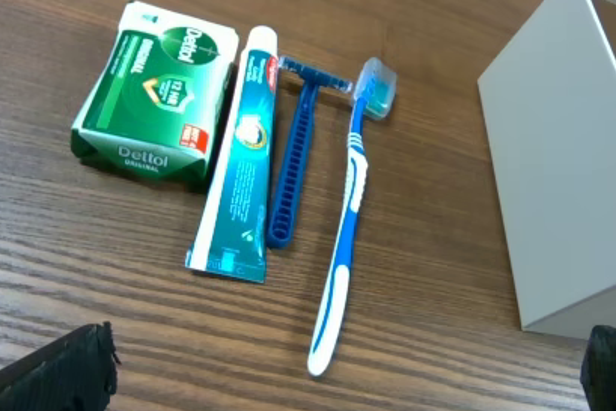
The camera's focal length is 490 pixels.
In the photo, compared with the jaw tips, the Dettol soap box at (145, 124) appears higher.
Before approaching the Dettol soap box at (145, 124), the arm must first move 9cm to the left and 0cm up.
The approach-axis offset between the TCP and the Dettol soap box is 12cm.
